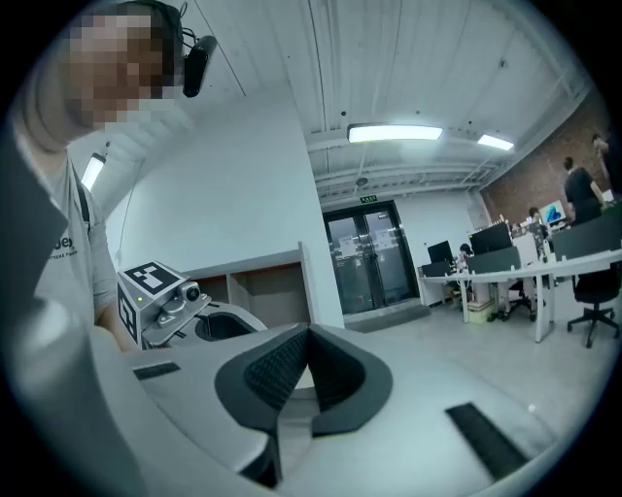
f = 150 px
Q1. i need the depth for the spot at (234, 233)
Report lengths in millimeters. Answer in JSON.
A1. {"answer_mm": 619}

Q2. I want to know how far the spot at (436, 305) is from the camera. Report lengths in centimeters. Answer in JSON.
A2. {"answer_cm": 259.5}

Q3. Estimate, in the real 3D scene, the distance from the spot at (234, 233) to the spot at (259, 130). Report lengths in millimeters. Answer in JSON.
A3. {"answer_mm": 679}

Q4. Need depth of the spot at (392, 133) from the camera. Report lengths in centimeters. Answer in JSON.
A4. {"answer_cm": 120.1}

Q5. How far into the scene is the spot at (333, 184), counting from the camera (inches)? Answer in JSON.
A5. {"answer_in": 95.9}

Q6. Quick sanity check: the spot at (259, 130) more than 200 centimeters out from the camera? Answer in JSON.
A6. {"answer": false}

